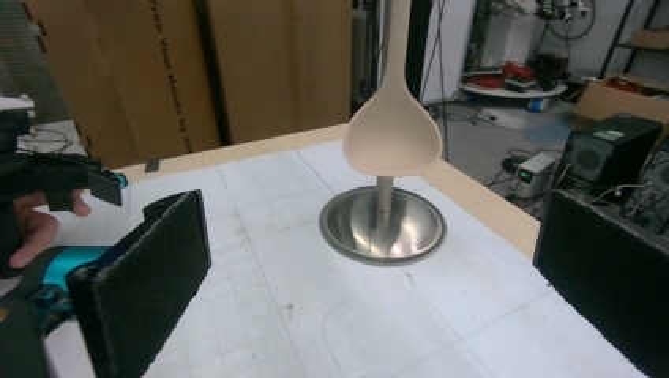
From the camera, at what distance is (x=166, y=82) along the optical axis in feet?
4.527

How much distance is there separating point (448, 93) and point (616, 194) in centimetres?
142.7

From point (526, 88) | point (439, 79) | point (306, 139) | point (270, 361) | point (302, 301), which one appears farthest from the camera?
point (526, 88)

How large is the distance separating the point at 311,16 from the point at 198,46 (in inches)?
22.87

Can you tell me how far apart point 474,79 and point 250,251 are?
2750 millimetres

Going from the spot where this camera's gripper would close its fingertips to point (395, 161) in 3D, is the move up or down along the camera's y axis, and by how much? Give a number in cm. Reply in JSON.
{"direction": "up", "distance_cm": 3.1}

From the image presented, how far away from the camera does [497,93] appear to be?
2.527 m

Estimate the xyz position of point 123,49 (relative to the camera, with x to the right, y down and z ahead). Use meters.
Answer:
(-0.705, -0.465, 1.140)

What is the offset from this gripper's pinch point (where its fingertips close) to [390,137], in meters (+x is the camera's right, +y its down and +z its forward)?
(0.043, -0.053, 0.205)

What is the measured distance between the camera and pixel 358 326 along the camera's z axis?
11.42 inches

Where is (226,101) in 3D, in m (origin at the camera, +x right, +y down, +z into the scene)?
(-0.542, -0.437, 1.722)

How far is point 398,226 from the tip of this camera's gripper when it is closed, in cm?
28.3

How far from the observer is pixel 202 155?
0.602 metres

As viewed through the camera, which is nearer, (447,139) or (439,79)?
(447,139)

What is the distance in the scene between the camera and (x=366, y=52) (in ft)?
6.871

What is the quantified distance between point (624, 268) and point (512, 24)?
3.090 meters

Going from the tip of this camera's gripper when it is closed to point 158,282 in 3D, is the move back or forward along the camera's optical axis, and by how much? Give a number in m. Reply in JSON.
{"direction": "back", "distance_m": 0.042}

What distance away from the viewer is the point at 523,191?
5.098 feet

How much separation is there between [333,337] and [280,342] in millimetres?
44

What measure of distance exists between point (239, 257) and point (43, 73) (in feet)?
9.334

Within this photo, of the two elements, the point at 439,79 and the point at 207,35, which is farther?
the point at 439,79

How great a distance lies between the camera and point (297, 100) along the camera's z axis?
75.11 inches

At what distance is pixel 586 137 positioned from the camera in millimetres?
1340

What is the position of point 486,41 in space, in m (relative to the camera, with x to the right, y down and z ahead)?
(1.243, -1.198, 2.781)

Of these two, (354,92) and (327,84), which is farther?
(354,92)

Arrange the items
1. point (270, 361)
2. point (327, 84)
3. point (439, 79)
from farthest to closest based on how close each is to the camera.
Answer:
point (439, 79) → point (327, 84) → point (270, 361)

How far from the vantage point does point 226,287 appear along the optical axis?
329mm
